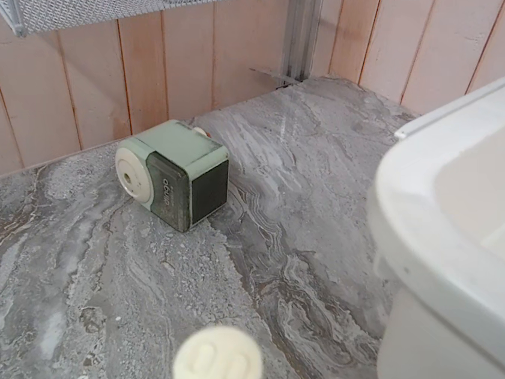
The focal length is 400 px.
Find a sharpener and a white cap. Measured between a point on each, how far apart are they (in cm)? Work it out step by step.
Sharpener: pixel (169, 163), depth ~ 30.8 cm
White cap: pixel (217, 370), depth ~ 6.4 cm
Offset across the image ~ 7.3 cm
Depth offset = 30.8 - 6.4 = 24.4 cm
Straight-line distance = sqrt(offset across the image**2 + depth offset**2) = sqrt(7.3**2 + 24.4**2) = 25.5 cm
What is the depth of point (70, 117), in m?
0.477
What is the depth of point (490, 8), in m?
0.397
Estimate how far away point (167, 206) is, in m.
0.325
